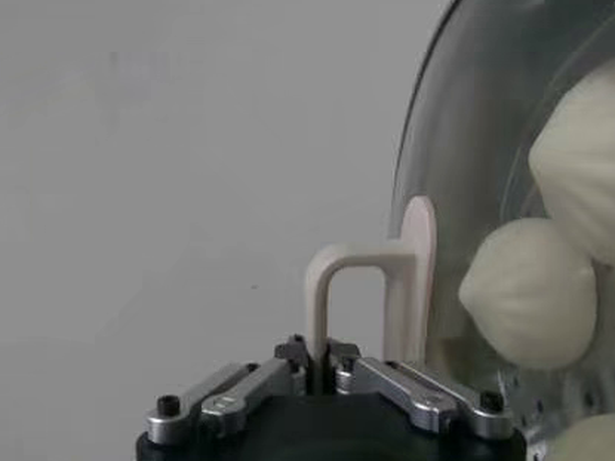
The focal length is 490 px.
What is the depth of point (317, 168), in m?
0.491
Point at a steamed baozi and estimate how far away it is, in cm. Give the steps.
Position in the image: (526, 291)
Endpoints: (481, 243), (586, 347)
Apparent size = sqrt((586 - 481)^2 + (347 - 243)^2) = 148 px
Physical size: about 7.5 cm
Distance from the camera = focal length * physical size / apparent size = 490 * 7.5 / 148 = 24.8 cm
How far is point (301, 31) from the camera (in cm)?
47.2
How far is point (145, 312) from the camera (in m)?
0.508
